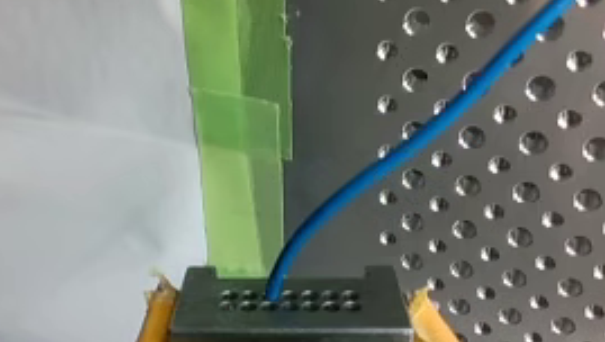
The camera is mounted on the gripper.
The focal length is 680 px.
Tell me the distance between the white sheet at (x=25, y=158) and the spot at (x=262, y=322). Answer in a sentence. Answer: In the real scene, the white sheet at (x=25, y=158) and the spot at (x=262, y=322) are separated by 10.9 in, point to point.
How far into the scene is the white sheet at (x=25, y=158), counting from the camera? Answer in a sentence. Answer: In camera coordinates, the white sheet at (x=25, y=158) has a depth of 13.7 in.
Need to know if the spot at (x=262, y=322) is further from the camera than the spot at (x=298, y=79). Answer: No
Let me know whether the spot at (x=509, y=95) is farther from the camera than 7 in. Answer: Yes
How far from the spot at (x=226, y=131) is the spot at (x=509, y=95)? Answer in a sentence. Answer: The spot at (x=509, y=95) and the spot at (x=226, y=131) are 4.5 in apart.
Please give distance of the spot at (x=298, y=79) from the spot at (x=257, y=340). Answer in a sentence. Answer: Measured in 3D, the distance from the spot at (x=298, y=79) to the spot at (x=257, y=340) is 6.4 in.
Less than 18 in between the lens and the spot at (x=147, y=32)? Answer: Yes
